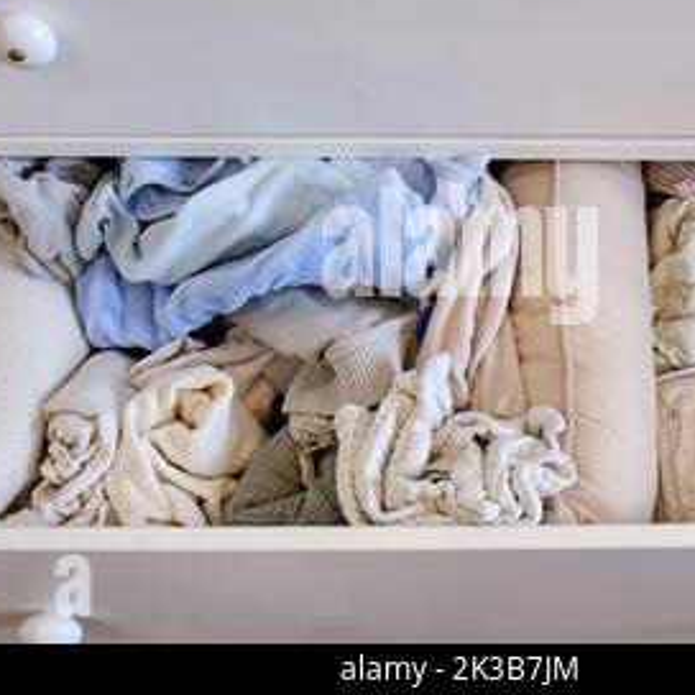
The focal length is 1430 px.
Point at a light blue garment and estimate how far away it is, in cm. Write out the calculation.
Position in the image: (313, 254)
Edge pixels: (88, 325), (476, 192)
Size in pixels = √((476 - 88)² + (325 - 192)²) = 410 px
Real size ≈ 26.6 cm
Depth = focal length · real size / size in pixels = 1430 · 26.6 / 410 = 92.8 cm
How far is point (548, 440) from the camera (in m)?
0.886
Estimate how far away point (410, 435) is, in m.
0.876
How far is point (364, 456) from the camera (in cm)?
87.0
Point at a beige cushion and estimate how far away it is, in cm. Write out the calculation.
Position in the image: (588, 330)
Edge pixels: (568, 162), (614, 519)
Size in pixels = √((614 - 568)² + (519 - 162)²) = 360 px
Real size ≈ 23.5 cm
Depth = focal length · real size / size in pixels = 1430 · 23.5 / 360 = 93.3 cm
